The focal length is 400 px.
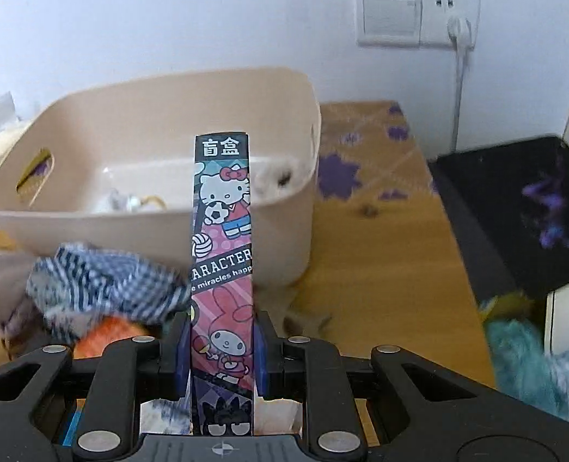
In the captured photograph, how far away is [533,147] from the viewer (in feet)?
1.77

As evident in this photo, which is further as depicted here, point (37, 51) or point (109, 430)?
point (37, 51)

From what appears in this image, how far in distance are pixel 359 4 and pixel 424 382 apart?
46.9 centimetres

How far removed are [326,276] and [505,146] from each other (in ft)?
1.29

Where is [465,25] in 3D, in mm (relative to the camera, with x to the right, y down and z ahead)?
(235, -250, 425)

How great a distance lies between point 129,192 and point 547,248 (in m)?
0.50

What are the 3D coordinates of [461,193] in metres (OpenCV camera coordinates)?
(0.230, -0.047, 0.490)

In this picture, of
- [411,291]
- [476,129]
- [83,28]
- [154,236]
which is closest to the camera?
[154,236]

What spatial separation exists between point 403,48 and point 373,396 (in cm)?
49.7

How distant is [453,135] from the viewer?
22.69 inches

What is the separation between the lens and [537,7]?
416 mm

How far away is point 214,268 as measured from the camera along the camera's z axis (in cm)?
12.4

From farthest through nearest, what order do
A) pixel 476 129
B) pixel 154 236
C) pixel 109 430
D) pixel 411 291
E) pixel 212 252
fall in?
1. pixel 476 129
2. pixel 411 291
3. pixel 154 236
4. pixel 212 252
5. pixel 109 430

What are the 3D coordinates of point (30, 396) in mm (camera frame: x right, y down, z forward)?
(-46, 31, 60)

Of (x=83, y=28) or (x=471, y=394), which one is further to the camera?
(x=83, y=28)

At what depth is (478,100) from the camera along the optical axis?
0.53 metres

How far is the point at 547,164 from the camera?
0.51 meters

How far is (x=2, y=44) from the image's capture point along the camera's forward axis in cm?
42.5

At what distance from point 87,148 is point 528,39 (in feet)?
2.00

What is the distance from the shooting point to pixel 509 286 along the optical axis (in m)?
0.40

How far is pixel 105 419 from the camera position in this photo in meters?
0.06

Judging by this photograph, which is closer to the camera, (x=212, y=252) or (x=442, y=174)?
(x=212, y=252)

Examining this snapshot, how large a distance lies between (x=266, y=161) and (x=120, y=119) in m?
0.17
